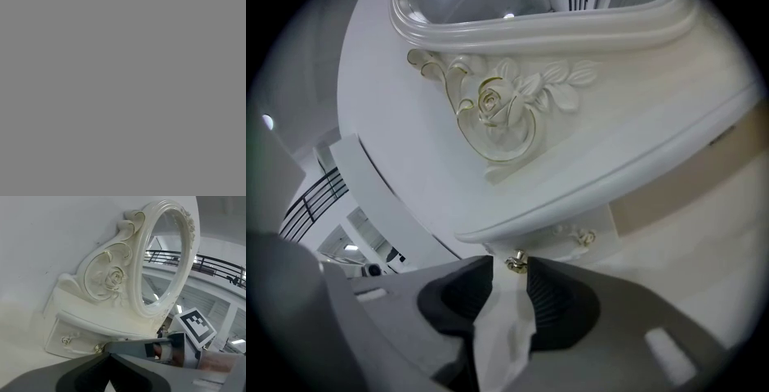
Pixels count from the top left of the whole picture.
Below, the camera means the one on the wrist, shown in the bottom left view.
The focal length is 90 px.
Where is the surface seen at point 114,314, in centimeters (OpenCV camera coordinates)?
(-2.9, 7.5, 33.0)

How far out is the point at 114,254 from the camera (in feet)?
0.855

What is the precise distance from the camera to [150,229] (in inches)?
11.56

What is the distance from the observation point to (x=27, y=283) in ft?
0.513

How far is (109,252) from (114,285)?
8.8 centimetres

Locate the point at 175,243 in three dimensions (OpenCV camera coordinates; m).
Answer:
(2.338, -2.266, 3.815)

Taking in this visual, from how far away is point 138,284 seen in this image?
0.340 meters

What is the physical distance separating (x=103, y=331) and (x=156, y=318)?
0.540 meters

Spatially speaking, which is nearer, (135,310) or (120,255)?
(120,255)

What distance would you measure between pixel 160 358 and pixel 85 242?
0.999 ft

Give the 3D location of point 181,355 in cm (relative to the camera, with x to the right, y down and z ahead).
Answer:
(8.8, 8.4, 10.9)

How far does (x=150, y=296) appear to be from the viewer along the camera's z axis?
4730mm

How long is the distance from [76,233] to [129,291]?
24.1 cm

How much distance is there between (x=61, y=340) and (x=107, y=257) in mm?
220

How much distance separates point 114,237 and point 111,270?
11.4 cm

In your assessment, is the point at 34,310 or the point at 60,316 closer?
the point at 60,316

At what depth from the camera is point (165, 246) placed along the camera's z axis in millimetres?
4078

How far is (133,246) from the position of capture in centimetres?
28.7

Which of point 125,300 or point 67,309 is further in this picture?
point 125,300

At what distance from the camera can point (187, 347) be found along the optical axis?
11.1 centimetres

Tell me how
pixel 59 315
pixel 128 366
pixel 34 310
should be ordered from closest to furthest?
pixel 128 366 < pixel 59 315 < pixel 34 310

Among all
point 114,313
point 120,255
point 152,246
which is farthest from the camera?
point 152,246

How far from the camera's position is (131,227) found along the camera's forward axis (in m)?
0.257
